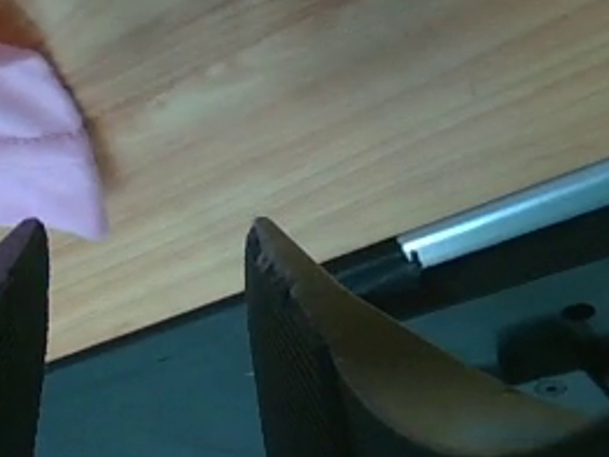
pixel (12,190) z-depth: 179 mm
pixel (96,325) distance from viewpoint: 223 mm
lens-to-pixel (260,332) distance: 135 mm
greater camera distance (pixel (479,5), pixel (568,199)): pixel (568,199)
pixel (185,231)–pixel (479,5) distance: 79 mm
depth at pixel (124,416): 253 mm
pixel (185,231) distance from viewpoint: 194 mm
point-to-point distance pixel (124,416)–pixel (96,325): 41 mm
